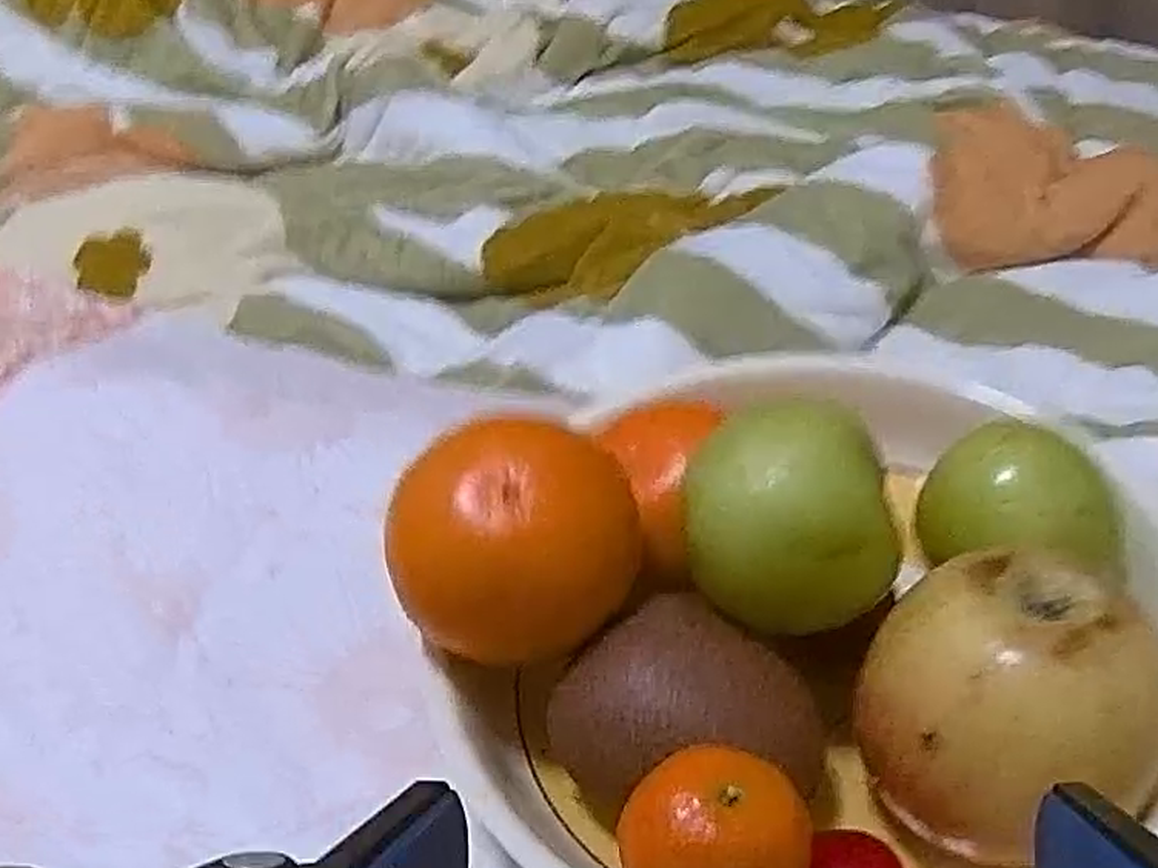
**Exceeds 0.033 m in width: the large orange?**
yes

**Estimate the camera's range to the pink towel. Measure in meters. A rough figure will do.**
around 0.30 m

